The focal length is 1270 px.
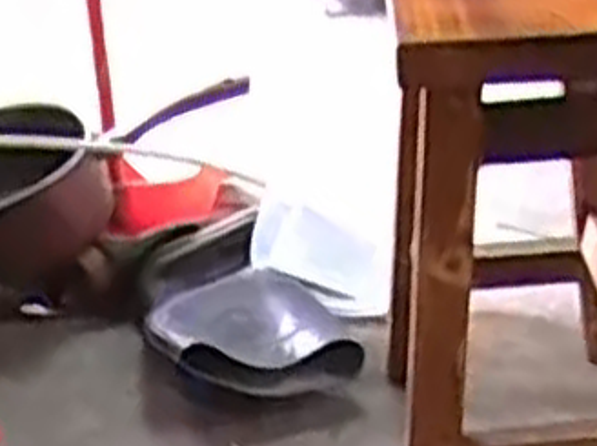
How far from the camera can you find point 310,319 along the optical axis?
50.73 inches

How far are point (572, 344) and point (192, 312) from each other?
380 millimetres

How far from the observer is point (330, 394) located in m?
1.195

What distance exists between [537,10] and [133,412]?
0.584 meters

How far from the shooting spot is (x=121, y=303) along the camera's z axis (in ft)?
4.664

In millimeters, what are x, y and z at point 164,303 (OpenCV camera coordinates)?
(-135, 82, 1314)

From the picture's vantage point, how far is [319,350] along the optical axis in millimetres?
1204

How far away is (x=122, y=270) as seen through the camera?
1.411 m

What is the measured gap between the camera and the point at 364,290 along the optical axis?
1.358 metres

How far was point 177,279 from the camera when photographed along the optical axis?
4.551 ft

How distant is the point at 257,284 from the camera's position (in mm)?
1311

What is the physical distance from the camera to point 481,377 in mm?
1287

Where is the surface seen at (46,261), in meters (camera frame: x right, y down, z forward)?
(-0.273, 0.043, 1.422)

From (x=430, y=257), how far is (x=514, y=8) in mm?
194

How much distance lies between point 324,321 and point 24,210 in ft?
1.162

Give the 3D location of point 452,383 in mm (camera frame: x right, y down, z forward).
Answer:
(104, 109, 859)
